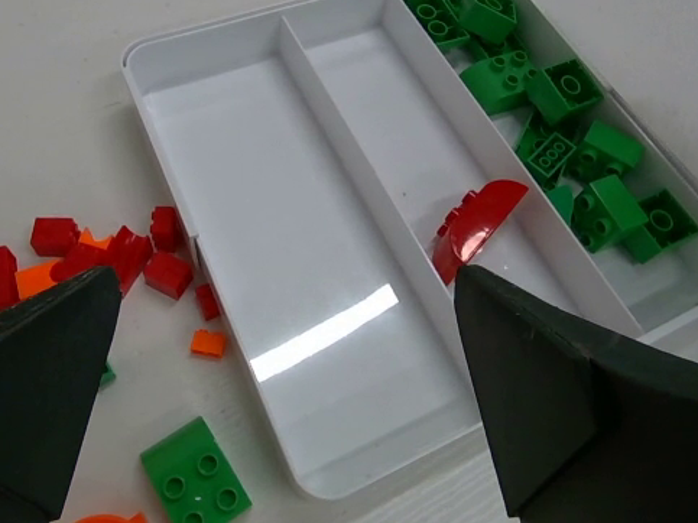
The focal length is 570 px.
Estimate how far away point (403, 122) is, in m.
0.37
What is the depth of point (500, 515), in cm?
26.3
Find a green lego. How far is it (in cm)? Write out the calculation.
Location: (203, 496)
Edge pixels: (162, 502), (229, 463)
Span in the image = √((229 - 162)² + (502 - 463)²) = 78 px
True span ≈ 3.2 cm
Distance from the camera = focal length × true span / span in the image = 570 × 3.2 / 78 = 23.4 cm
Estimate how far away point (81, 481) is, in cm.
25.3
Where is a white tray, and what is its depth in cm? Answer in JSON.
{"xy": [318, 136], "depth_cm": 35.5}
